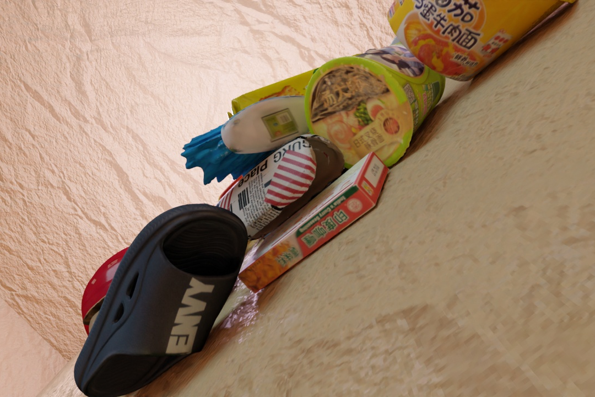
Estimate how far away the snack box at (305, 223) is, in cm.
46.8
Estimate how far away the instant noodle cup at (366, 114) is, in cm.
50.2
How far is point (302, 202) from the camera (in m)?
0.59
